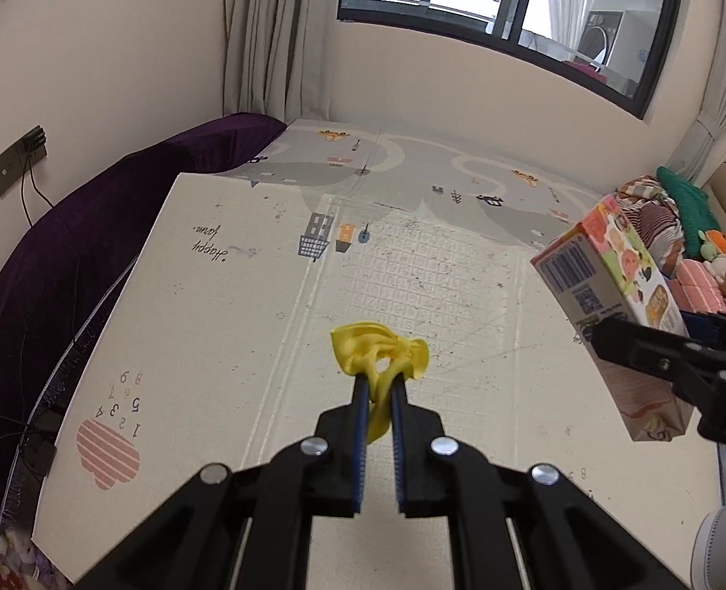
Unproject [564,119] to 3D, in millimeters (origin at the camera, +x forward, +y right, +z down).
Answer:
(1088, 879, -796)

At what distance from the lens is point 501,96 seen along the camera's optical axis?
1.115 meters

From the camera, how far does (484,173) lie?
3.596ft

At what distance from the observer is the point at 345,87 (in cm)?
122.7

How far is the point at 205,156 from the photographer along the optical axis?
78.0 cm

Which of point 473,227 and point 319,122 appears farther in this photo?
point 319,122

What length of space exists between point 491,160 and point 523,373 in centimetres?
101.8

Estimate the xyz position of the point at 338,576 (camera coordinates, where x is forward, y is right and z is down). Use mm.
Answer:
(291, -37, 348)

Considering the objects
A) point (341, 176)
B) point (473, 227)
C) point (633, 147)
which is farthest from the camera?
point (633, 147)

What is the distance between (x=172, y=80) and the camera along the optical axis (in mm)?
803

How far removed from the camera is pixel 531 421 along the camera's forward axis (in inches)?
18.23

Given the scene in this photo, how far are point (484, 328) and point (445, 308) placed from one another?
8.3cm

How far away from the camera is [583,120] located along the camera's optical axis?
105.8 centimetres

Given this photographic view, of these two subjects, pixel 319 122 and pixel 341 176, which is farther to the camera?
pixel 319 122

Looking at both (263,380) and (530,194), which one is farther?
(530,194)

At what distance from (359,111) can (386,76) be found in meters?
0.206

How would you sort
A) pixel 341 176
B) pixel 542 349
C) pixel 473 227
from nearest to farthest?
pixel 542 349
pixel 473 227
pixel 341 176

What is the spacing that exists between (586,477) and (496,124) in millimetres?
1352

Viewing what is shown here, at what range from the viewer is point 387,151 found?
3.620 feet

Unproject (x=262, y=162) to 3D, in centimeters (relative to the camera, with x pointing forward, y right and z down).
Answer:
(95.2, -32.5, -42.4)

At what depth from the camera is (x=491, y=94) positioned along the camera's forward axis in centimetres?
111.7

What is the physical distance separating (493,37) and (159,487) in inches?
68.14

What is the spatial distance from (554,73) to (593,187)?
59.3cm
